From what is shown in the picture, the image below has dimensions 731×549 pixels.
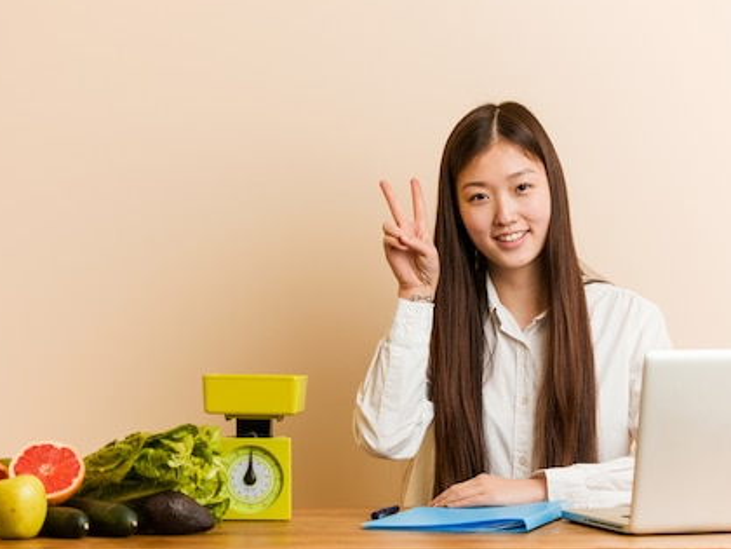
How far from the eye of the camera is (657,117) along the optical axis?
3.56 metres

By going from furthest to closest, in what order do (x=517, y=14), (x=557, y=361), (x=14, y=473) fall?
(x=517, y=14) → (x=557, y=361) → (x=14, y=473)

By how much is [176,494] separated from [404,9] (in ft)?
5.81

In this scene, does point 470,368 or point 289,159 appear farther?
point 289,159

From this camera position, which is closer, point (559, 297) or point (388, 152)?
point (559, 297)

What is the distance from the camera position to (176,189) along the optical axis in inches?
141

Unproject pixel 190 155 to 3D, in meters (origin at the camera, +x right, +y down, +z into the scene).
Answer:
(-0.45, -0.30, 3.58)

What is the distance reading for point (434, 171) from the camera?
357 centimetres

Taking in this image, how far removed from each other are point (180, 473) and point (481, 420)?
37.8 inches

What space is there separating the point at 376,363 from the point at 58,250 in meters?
1.06

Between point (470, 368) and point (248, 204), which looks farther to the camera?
point (248, 204)

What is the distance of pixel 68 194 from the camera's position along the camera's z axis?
11.8 feet

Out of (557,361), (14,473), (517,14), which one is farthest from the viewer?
(517,14)

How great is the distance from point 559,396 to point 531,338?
18 centimetres

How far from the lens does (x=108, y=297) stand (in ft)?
11.8

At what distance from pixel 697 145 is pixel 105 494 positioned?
1.94m

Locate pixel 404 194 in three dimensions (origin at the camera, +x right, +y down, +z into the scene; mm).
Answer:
(101, -206, 3577)

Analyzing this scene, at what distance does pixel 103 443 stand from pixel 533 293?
1.21 meters

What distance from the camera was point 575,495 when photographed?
8.38 feet

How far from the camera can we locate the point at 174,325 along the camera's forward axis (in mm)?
3591

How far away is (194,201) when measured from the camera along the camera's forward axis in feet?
11.8

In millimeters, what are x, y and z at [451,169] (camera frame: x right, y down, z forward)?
(192, -232, 3091)

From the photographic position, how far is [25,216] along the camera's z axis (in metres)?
3.59
